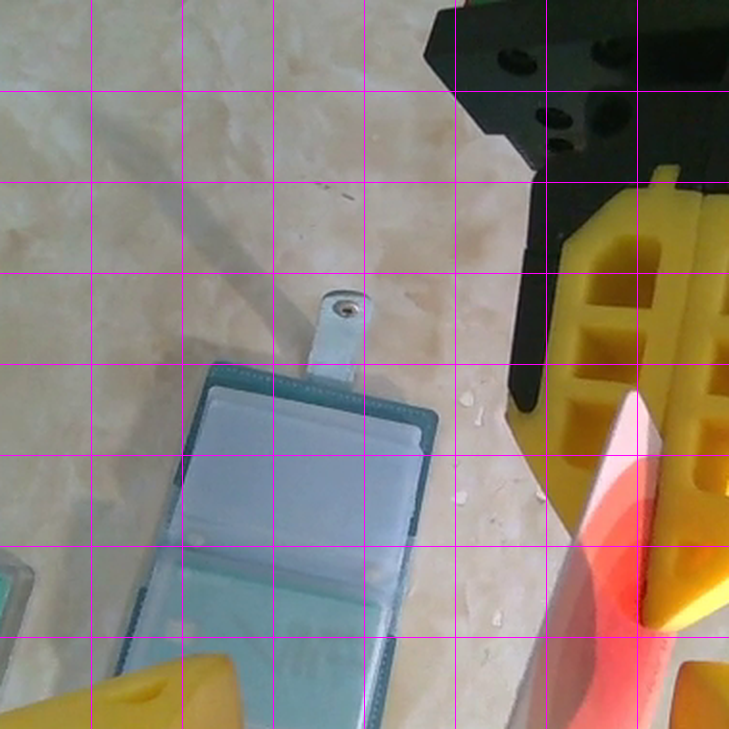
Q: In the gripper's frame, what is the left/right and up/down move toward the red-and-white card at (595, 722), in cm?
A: Right: 2 cm, down: 1 cm.
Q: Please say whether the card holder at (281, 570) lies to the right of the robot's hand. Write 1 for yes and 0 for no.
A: 0
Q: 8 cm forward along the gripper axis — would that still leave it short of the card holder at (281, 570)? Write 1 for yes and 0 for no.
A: 1
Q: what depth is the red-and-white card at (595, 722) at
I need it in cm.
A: About 10 cm.
